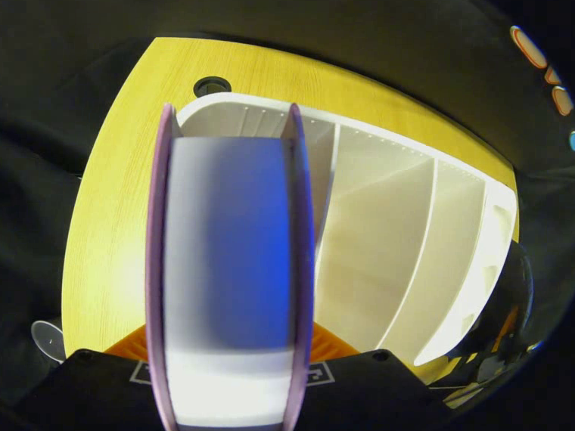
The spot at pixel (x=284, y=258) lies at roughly 81 millimeters from the camera.
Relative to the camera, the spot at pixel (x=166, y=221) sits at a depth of 76 millimeters.
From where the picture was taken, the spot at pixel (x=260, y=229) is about 82 millimeters away.
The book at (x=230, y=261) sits 78 millimeters from the camera.
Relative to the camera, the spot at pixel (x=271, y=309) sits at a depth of 76 millimeters.
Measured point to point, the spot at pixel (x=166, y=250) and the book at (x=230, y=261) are 22 millimeters apart.
